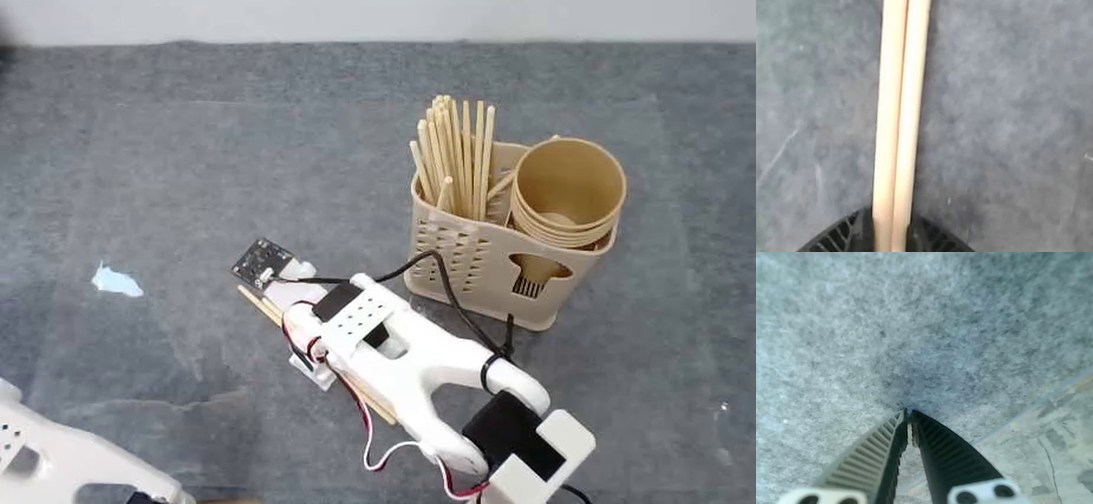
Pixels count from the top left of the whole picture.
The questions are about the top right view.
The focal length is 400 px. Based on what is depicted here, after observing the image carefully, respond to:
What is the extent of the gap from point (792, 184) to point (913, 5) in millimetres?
60

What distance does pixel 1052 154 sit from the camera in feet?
0.381

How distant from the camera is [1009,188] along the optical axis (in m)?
0.118

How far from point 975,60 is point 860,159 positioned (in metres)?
0.042

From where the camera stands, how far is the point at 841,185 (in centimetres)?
11.6

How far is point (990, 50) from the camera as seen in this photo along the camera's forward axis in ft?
0.356

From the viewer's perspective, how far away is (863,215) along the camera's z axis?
111mm

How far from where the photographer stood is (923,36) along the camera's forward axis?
10.3 cm

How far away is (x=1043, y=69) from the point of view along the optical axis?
0.362 ft

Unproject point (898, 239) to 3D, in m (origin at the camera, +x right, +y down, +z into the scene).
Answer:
(-0.008, 0.033, 0.115)

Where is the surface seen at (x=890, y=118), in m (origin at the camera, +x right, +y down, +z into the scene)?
(-0.009, -0.002, 0.108)

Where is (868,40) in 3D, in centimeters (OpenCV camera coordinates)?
(-1.5, -2.2, 10.7)

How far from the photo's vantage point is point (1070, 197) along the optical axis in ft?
0.393

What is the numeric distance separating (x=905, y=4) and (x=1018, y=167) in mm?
55

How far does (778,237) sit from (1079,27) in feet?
0.341

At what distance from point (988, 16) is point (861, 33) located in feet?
0.109

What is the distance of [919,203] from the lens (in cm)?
11.8
